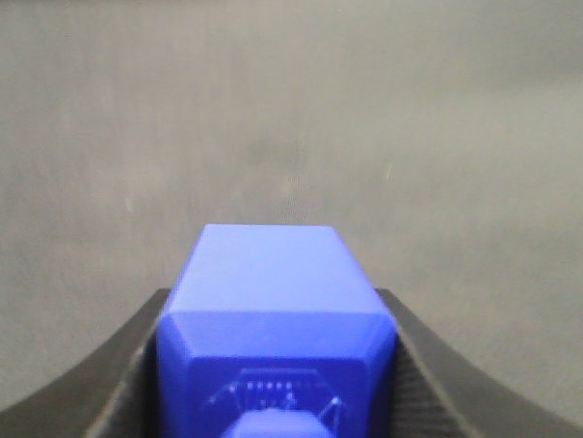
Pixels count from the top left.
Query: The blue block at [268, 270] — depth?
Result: approx. 114 mm
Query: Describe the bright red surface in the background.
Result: The background surface is a dull grey-brown, not bright red.
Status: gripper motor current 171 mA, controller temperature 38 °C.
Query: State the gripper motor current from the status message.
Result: 171 mA
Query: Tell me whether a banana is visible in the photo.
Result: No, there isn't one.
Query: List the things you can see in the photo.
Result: A shiny blue object with angled faces, dark gripper parts on either side of it, and a plain grey-brown surface behind.
